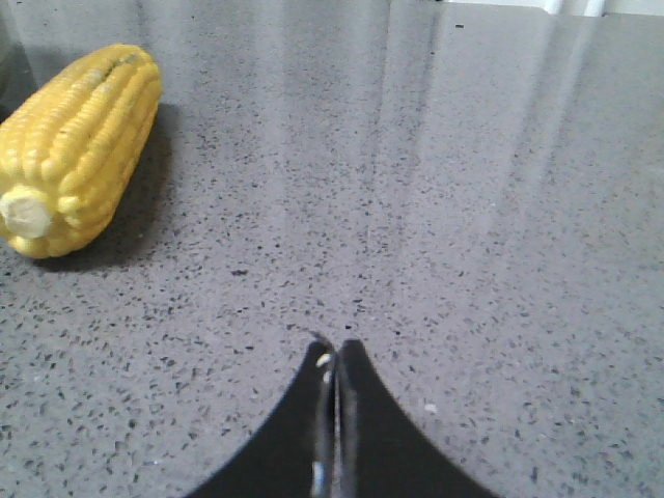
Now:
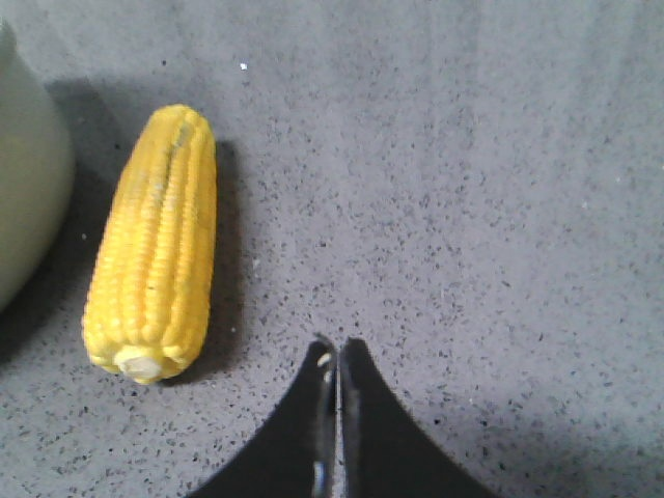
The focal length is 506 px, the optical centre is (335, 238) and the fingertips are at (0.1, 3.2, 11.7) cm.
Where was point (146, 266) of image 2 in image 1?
[62, 117]
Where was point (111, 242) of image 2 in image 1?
[29, 102]
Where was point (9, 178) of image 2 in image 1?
out of view
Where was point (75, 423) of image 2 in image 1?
out of view
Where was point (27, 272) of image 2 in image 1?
out of view
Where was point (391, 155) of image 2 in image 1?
[334, 135]
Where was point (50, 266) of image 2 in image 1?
out of view
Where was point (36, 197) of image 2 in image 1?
out of view
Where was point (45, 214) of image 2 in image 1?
out of view
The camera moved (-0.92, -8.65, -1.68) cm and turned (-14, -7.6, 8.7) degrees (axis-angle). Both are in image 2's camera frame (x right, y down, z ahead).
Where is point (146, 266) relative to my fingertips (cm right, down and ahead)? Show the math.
Match in image 1: (62, 117)
Lens distortion: small
Corrected for the turn = (62, 117) rotated by (14, 7.6, -8.7) degrees = (101, 29)
Disparity in y = 29 − 266 = -237 px
Pixels from centre = 29 − 238 = -209 px
Depth = (focal length × move down − pixels from centre × move ahead) / disparity = (506 × (-8.65) − (-209) × (-1.68)) / (-237) = (-4376.9 − 351.12) / (-237) = -4728.02 / (-237) = 19.9 cm
Right of the camera = (x − centre x) × depth / focal length = (146 − 335) × 19.9 / 506 = -7.4 cm
Down from the camera = (y − centre y) × depth / focal length = (266 − 238) × 19.9 / 506 = 1.1 cm
From the fingertips = (right, down, depth) − fingertips = (-7.4, 1.1, 19.9) − (0.1, 3.2, 11.7) = (-7.5, -2.1, 8.2) cm
Between the fingers? no
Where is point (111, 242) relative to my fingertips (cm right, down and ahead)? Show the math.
Match in image 1: (29, 102)
Lens distortion: small
Corrected for the turn = (29, 102) rotated by (14, 7.6, -8.7) degrees = (67, 19)
Disparity in y = 19 − 242 = -223 px
Pixels from centre = 19 − 238 = -219 px
Depth = (focal length × move down − pixels from centre × move ahead) / disparity = (506 × (-8.65) − (-219) × (-1.68)) / (-223) = (-4376.9 − 367.92) / (-223) = -4744.82 / (-223) = 21.3 cm
Right of the camera = (x − centre x) × depth / focal length = (111 − 335) × 21.3 / 506 = -9.4 cm
Down from the camera = (y − centre y) × depth / focal length = (242 − 238) × 21.3 / 506 = 0.2 cm
From the fingertips = (right, down, depth) − fingertips = (-9.4, 0.2, 21.3) − (0.1, 3.2, 11.7) = (-9.5, -3.0, 9.6) cm
Between the fingers? no
